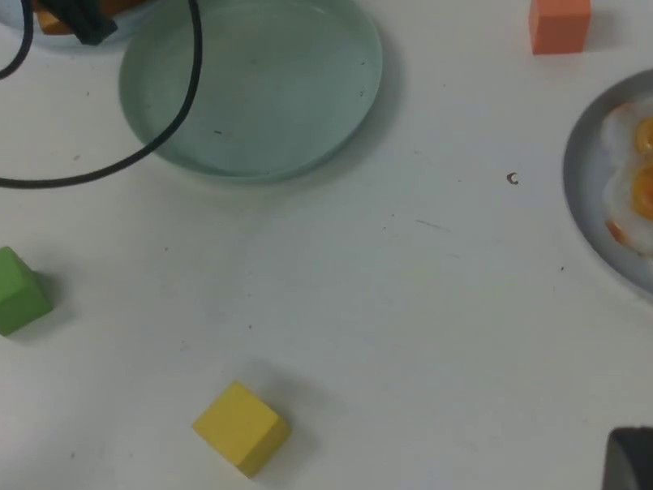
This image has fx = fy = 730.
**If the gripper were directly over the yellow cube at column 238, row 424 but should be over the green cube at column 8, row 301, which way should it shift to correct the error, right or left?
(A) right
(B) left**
(B) left

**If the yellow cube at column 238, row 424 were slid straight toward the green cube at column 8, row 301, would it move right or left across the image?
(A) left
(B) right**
(A) left

